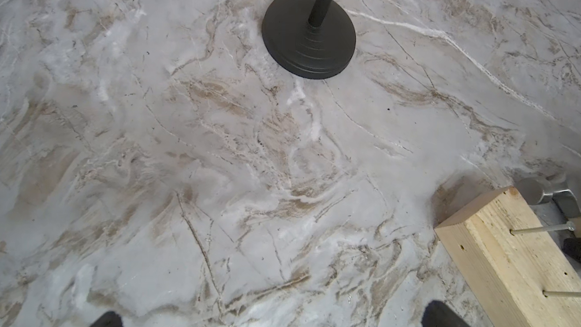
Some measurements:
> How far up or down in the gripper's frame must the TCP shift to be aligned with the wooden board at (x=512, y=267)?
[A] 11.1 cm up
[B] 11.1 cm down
B
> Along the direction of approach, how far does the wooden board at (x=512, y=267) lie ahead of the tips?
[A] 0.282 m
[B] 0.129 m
B
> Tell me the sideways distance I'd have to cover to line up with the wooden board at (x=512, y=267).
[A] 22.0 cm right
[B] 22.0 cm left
A
